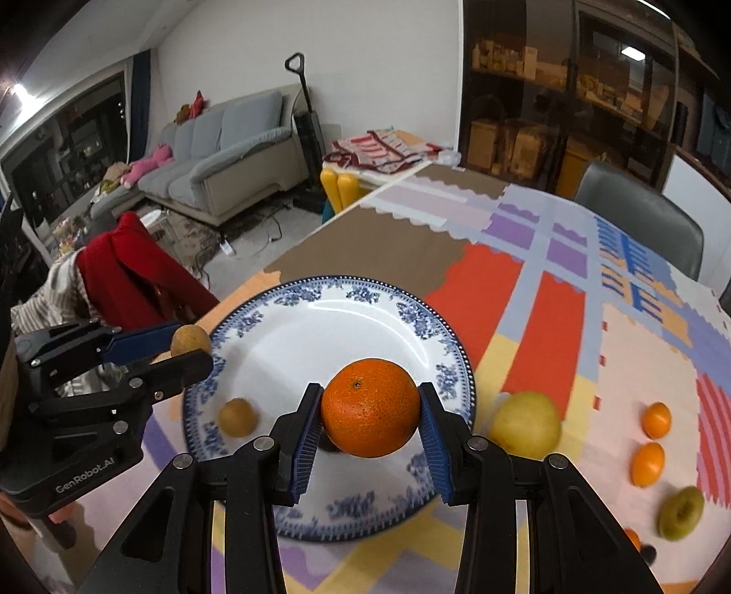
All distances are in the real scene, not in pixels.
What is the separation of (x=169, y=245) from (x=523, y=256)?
4.827ft

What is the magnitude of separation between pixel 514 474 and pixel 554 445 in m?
0.097

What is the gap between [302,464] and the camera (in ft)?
0.249

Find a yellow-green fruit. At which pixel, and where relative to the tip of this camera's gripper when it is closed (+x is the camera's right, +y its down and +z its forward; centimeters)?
(526, 425), offset (8.7, 2.5, 0.3)

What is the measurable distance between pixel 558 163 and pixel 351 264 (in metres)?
1.008

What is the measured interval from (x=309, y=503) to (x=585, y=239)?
466mm

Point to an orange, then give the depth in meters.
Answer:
[371,414], 0.091 meters

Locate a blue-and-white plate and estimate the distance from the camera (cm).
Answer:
[319, 297], 24.8 cm

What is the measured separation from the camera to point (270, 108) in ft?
4.850

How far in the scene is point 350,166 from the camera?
107.9 cm

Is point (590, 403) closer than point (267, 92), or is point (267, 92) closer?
point (590, 403)

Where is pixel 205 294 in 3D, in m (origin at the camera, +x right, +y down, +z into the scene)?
(-0.262, -0.033, 0.394)

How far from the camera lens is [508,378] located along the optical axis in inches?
7.71

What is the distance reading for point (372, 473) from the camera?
15.2 centimetres

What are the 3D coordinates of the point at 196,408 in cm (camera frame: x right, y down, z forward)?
(-12.8, 6.9, 17.2)

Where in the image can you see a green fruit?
(680,511)

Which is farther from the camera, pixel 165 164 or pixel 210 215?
pixel 165 164

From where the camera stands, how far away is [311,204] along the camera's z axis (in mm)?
1774

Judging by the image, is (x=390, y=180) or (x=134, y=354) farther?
(x=390, y=180)

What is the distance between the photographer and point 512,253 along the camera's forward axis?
11.72 inches

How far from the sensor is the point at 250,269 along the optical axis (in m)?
1.447
